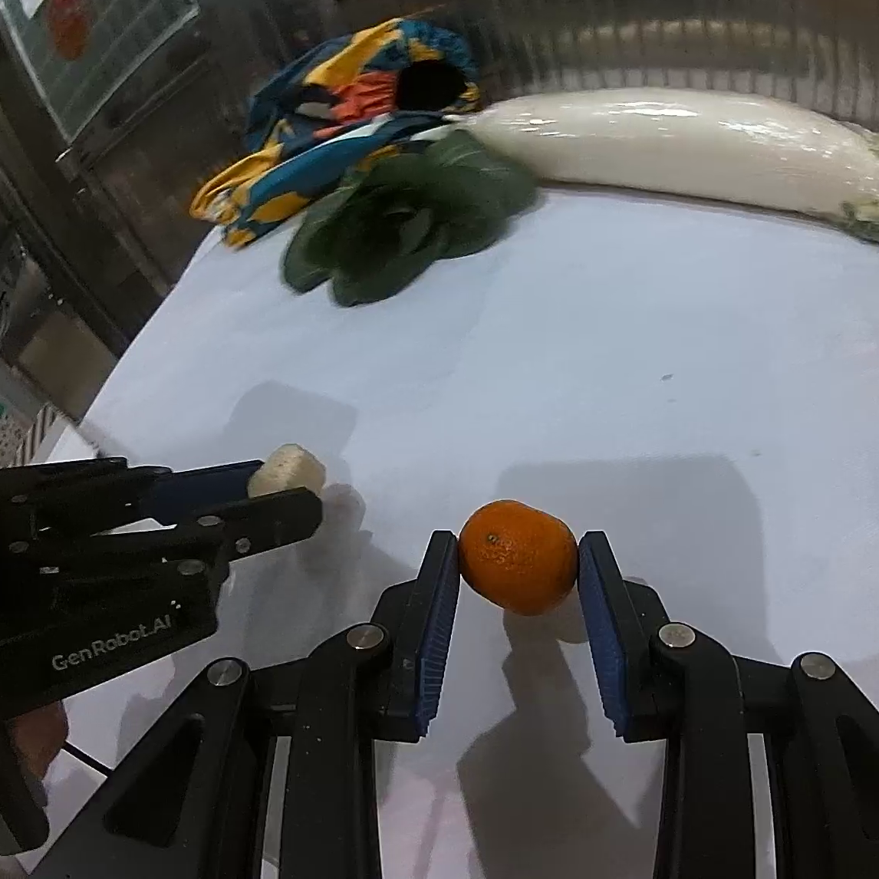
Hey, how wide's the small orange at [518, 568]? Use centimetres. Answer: 3.2 centimetres
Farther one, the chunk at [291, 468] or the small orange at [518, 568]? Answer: the chunk
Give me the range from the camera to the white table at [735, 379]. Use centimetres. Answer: 17.7 centimetres
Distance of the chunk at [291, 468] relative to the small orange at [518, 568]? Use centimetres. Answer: 9.9 centimetres
